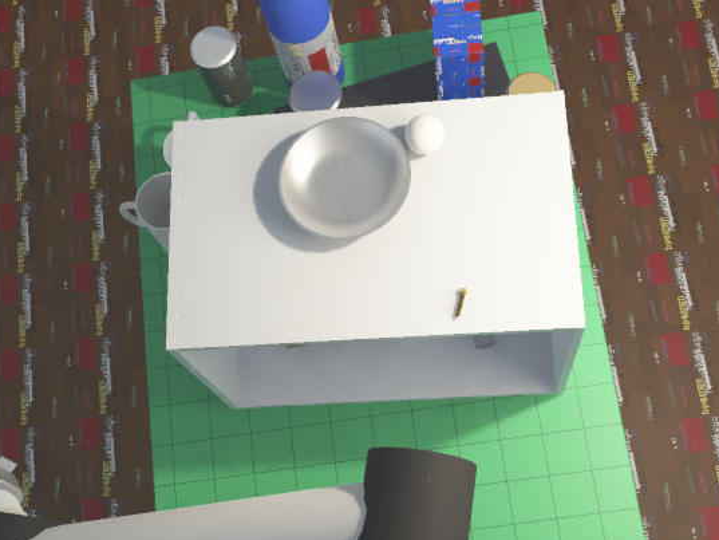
What's the depth of the bowl located at (344, 177) in this frame? I need it in meters. Leave out the unit. -> 1.15
How far away does the box located at (458, 43) sit from the point where this was shot? I need it in meters. Leave out the unit. -> 1.35
I'd like to know the distance between the can located at (221, 66) and the box located at (458, 43). I need it in meters. Leave out the unit. -> 0.33
what is distance of the can located at (221, 66) to the camera
I need it in meters. Leave out the unit. -> 1.45
Can you tell me whether the bottle located at (297, 11) or the point at (74, 51) is closer to the camera? -> bottle located at (297, 11)
Estimate depth: the point at (541, 142). I need it in meters. Leave out the unit. -> 1.14
